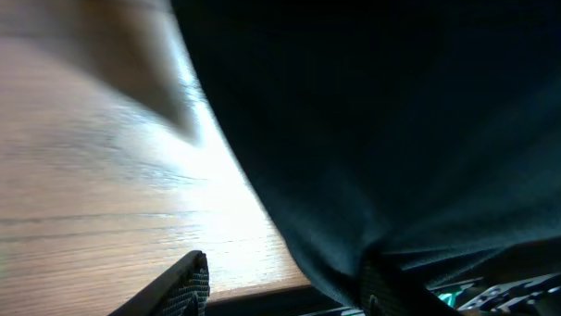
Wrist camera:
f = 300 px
- point-to-point distance the surface at (274,260)–the surface at (107,84): 0.14 m
- sensor-to-surface at (64,267) distance: 0.15 m
- dist the surface at (93,285) to the surface at (454,38): 0.21 m
- direct distance the surface at (64,267)–the surface at (103,77): 0.12 m
- the surface at (103,77) depth: 0.08 m
- the surface at (93,285)/the surface at (454,38) farther from lens: the surface at (93,285)
- farther item, the surface at (274,260) vs the surface at (107,84): the surface at (274,260)
- depth to the surface at (21,12): 0.07 m
